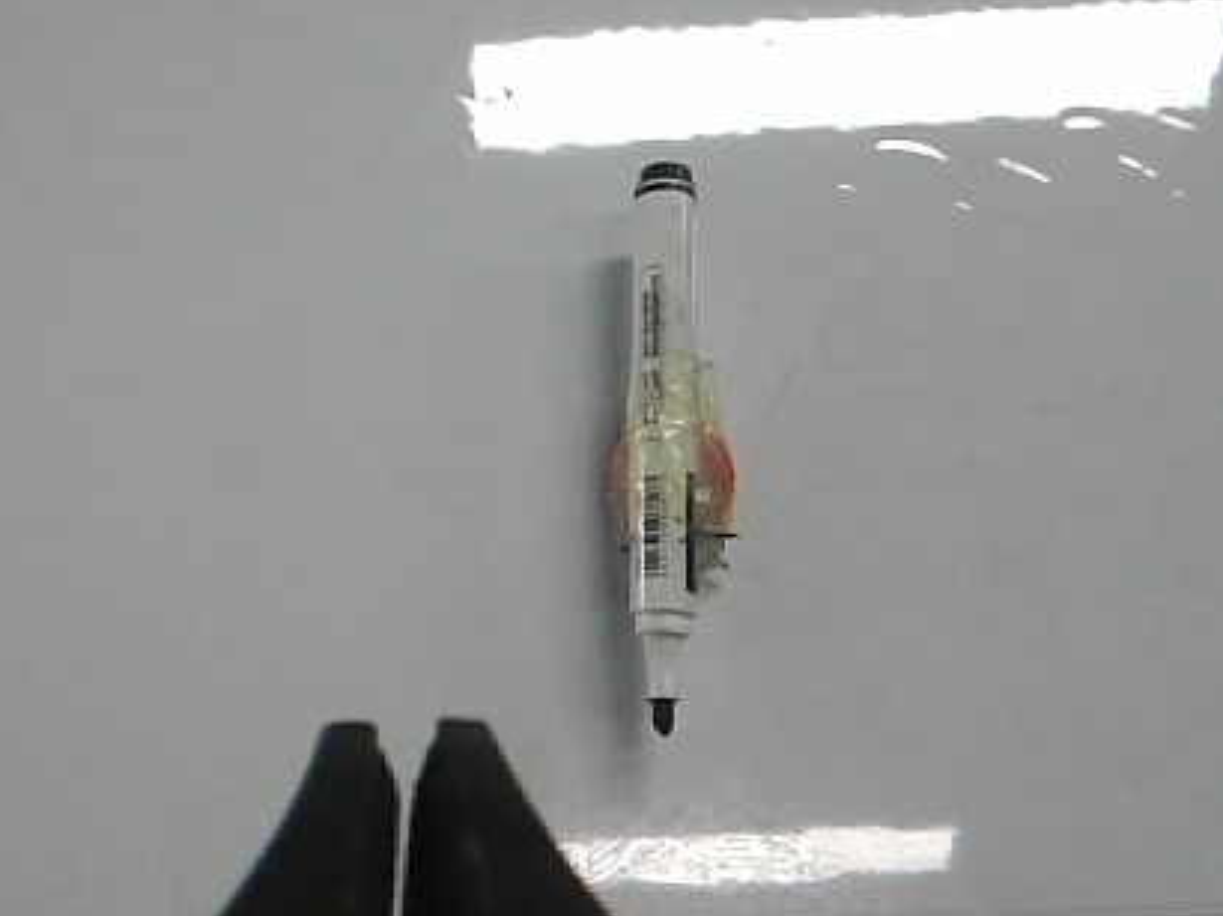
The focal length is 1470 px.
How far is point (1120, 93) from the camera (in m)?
0.398
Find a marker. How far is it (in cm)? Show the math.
Location: (660, 443)
Opposite edges: (669, 162), (669, 735)
Size in pixels = 735 - 162 = 573 px
Physical size ≈ 13.7 cm
Depth = focal length × physical size / size in pixels = 1470 × 13.7 / 573 = 35.1 cm
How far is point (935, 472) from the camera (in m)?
0.360
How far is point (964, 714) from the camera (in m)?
0.340
